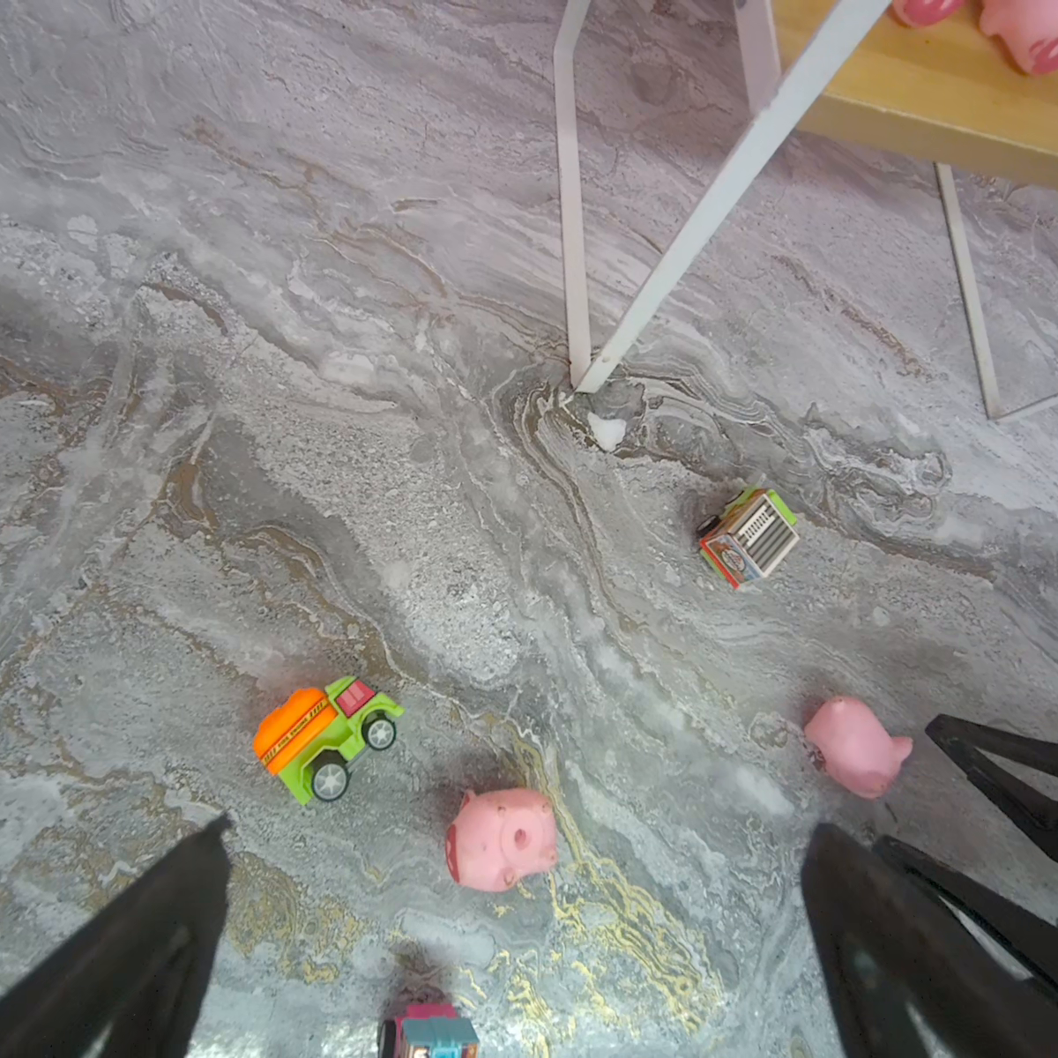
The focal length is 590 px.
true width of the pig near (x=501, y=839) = 43 mm
